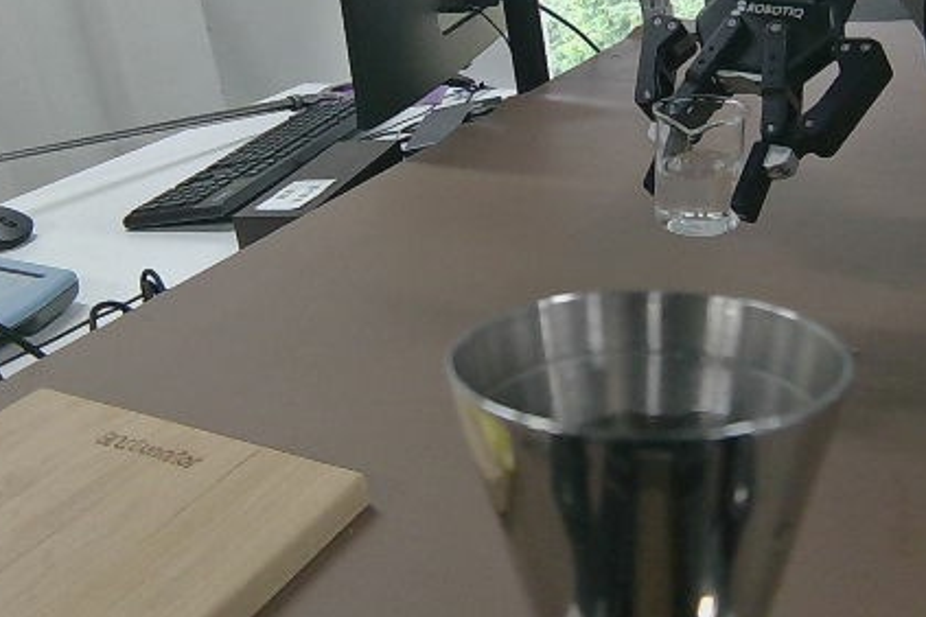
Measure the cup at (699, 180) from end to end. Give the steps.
True size ≈ 7.2 cm
Edge pixels: (699, 95), (699, 235)
Size in pixels = 235 - 95 = 140 px
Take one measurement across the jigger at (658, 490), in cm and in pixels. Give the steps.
True size ≈ 4.4 cm
Edge pixels: (487, 490), (811, 490)
Size in pixels = 811 - 487 = 324 px
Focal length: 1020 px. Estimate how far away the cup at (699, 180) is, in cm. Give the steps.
Distance from the camera = focal length * true size / size in pixels = 1020 * 7.2 / 140 = 52.5 cm
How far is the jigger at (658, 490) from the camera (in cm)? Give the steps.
Distance from the camera = focal length * true size / size in pixels = 1020 * 4.4 / 324 = 13.9 cm
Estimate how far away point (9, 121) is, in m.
2.578
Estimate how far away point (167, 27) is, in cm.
238.1
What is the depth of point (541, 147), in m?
0.948
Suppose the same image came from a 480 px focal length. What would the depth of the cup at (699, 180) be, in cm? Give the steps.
Distance from the camera = focal length * true size / size in pixels = 480 * 7.2 / 140 = 24.7 cm
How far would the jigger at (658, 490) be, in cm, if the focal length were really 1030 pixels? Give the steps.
Distance from the camera = focal length * true size / size in pixels = 1030 * 4.4 / 324 = 14.0 cm
